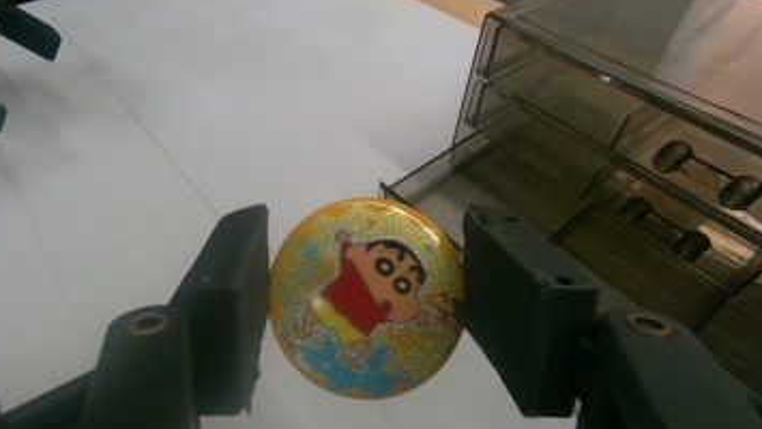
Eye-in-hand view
* **range to the round cartoon badge:** 8 cm
* **the round cartoon badge measured width:** 4 cm
